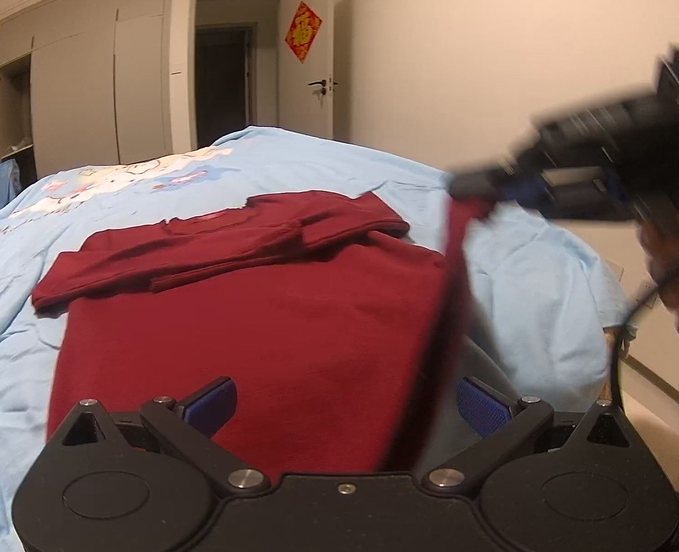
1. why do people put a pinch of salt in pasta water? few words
to season the pasta
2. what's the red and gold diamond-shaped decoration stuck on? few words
the white door
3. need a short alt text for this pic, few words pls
Robot grippers folding a garment on a bed
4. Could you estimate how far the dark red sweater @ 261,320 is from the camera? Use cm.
27.2 cm.
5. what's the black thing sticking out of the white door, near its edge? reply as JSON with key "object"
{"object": "door handle"}
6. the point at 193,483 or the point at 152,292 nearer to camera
The point at 193,483.
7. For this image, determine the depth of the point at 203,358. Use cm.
22.7 cm.
